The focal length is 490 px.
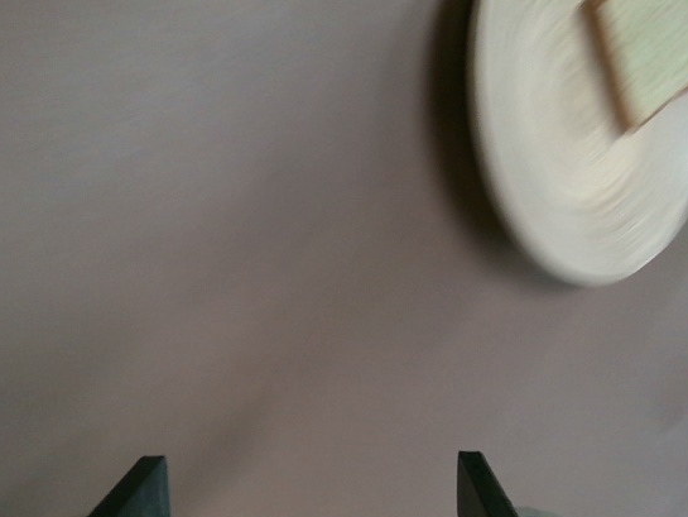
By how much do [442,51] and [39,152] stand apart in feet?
0.843

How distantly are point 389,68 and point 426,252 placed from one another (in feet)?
0.408

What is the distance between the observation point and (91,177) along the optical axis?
24.2 cm

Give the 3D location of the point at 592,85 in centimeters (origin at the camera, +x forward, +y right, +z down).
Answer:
(41.1, 20.8, -14.4)

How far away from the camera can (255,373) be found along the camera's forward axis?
0.288m

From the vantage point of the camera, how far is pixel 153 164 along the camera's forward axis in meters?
0.255

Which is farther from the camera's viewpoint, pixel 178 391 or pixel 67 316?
pixel 178 391

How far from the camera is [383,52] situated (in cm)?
32.0

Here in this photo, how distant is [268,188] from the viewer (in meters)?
0.286

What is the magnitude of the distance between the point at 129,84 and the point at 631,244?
42.2cm

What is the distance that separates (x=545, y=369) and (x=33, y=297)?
38.0 centimetres

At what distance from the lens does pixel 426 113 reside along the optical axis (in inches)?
13.35

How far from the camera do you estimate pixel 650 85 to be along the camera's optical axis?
1.431 feet

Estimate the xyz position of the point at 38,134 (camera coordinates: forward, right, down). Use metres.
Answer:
(0.230, -0.143, -0.058)

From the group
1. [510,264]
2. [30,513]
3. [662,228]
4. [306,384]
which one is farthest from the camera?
[662,228]

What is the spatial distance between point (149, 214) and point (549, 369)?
1.135 feet

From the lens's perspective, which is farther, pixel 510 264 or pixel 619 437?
pixel 619 437

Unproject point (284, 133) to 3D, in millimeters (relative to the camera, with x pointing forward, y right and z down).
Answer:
(290, -35, -73)

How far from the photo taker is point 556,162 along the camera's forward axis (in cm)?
38.8

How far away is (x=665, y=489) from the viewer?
52.8cm

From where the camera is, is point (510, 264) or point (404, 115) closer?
point (404, 115)

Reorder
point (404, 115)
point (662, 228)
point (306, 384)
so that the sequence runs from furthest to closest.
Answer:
point (662, 228) > point (404, 115) > point (306, 384)

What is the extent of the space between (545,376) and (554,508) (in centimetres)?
12.9
